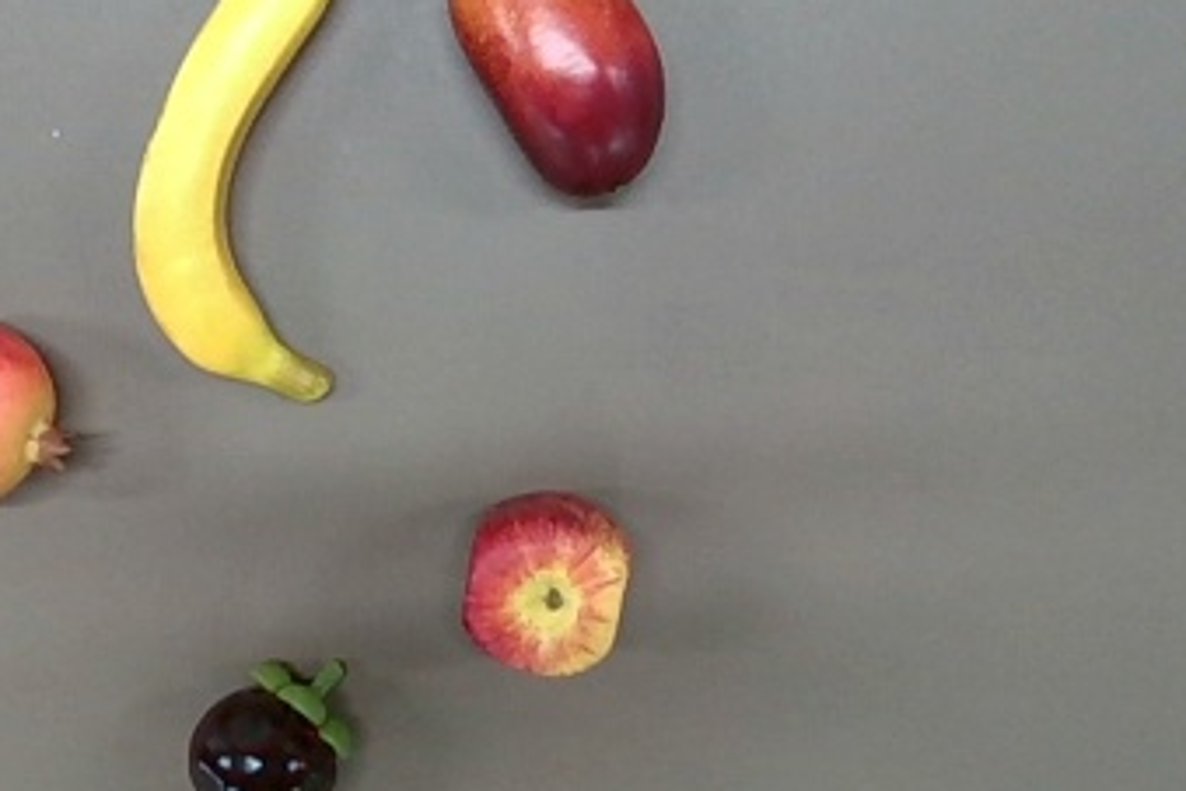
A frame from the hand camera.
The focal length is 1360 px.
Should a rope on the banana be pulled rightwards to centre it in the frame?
yes
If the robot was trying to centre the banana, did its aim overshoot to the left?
no
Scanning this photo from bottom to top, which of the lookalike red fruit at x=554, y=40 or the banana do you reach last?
the lookalike red fruit
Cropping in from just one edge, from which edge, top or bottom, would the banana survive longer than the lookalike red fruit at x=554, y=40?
top
